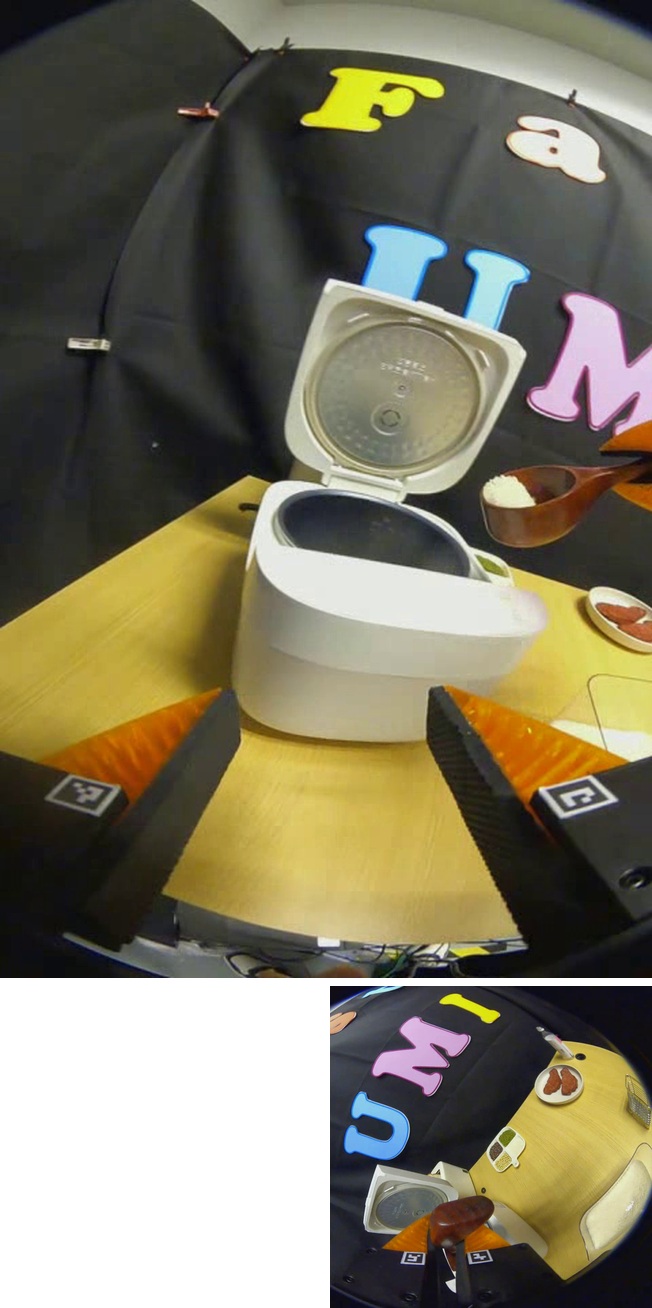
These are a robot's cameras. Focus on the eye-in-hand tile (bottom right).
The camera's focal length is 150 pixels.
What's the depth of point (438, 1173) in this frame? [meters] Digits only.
0.616
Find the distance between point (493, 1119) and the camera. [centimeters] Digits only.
68.6
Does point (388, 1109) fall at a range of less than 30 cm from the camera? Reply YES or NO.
NO
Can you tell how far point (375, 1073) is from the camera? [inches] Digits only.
13.4
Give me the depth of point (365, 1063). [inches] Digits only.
11.6
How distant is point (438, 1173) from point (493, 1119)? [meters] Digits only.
0.389
